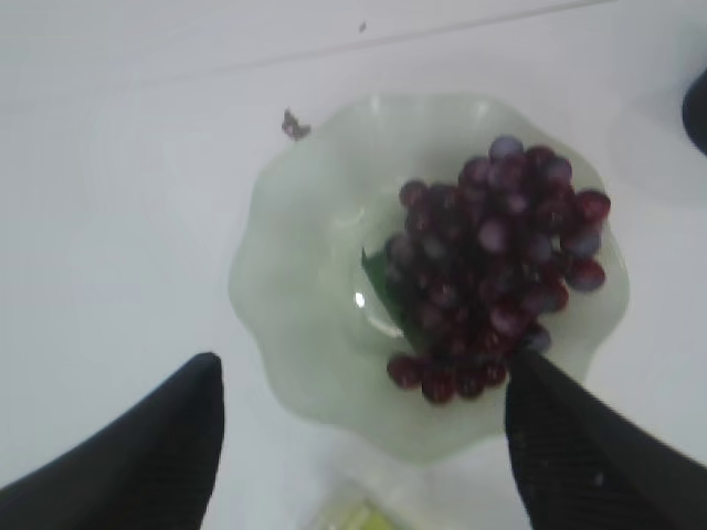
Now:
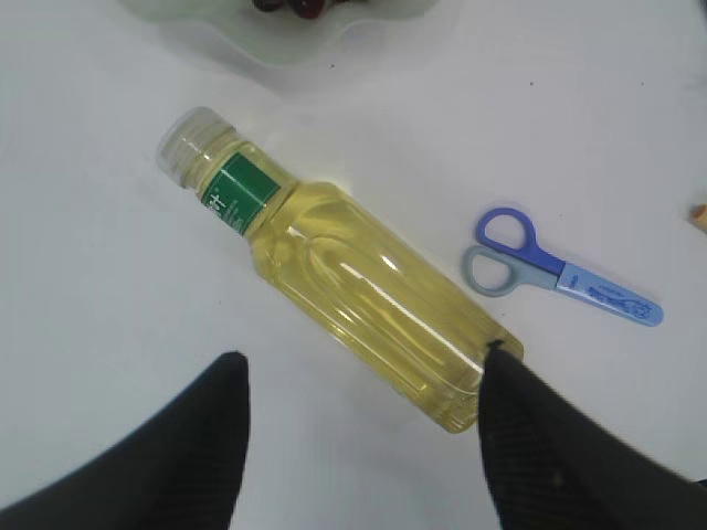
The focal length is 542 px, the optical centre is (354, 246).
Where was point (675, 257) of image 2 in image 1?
out of view
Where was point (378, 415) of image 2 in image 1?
out of view
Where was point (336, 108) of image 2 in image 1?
[462, 492]
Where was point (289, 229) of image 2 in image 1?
out of view
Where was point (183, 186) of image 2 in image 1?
out of view
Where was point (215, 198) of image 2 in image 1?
out of view
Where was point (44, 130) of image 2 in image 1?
hidden
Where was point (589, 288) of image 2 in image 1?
out of view
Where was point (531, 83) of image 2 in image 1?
hidden
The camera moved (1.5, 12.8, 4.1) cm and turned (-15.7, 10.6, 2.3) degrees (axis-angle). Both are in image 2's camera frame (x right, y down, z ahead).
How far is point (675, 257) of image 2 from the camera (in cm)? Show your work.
Same point in image 1: out of view, so can't triangulate
Estimated depth ≈ 32.7 cm
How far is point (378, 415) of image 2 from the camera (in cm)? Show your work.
Same point in image 1: out of view, so can't triangulate
Estimated depth ≈ 32.1 cm
